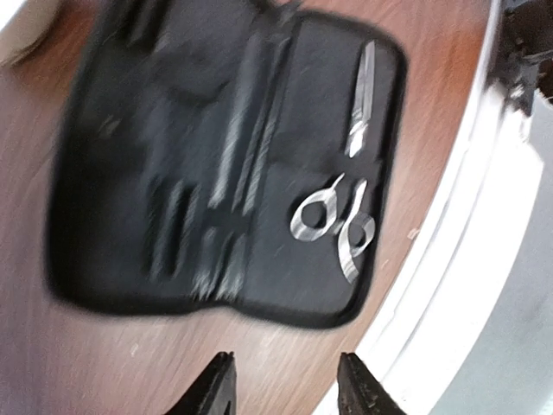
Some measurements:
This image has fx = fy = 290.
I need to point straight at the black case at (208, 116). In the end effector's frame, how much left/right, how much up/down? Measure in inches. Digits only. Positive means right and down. -2, -3
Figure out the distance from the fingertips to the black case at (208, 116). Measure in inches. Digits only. 6
